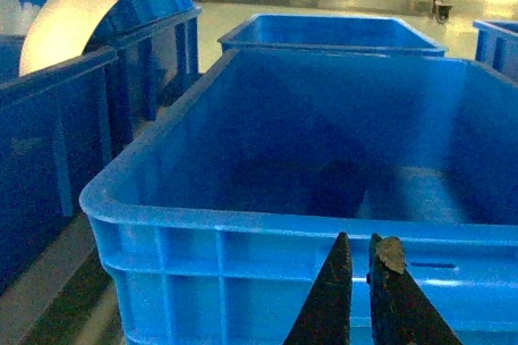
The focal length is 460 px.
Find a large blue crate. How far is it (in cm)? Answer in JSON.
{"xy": [295, 32], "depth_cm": 101.2}
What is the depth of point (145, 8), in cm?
70.6
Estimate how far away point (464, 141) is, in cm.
58.4
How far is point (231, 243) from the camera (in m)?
0.198
